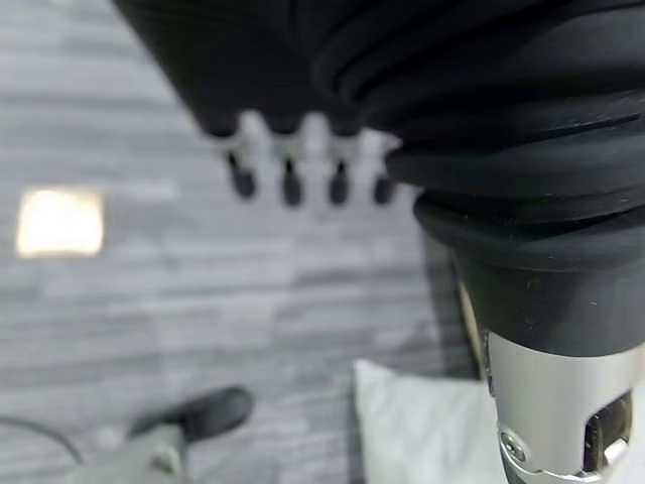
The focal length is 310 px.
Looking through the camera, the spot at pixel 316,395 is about 59 cm away.
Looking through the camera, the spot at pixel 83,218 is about 56 cm away.
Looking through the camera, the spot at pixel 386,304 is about 66 cm away.
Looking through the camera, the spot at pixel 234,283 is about 61 cm away.
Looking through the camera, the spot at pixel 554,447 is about 10 cm away.
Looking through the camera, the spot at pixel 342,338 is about 62 cm away.
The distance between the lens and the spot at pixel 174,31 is 7 cm.
